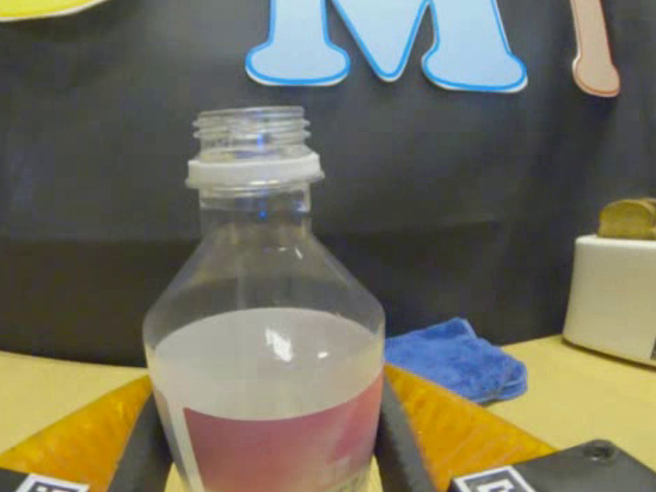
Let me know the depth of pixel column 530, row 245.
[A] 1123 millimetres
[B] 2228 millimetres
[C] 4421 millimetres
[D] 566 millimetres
[D]
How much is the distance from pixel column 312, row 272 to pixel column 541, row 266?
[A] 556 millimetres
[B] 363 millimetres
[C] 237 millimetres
[A]
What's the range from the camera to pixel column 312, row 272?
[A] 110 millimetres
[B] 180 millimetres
[A]
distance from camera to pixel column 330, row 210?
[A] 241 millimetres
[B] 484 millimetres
[B]
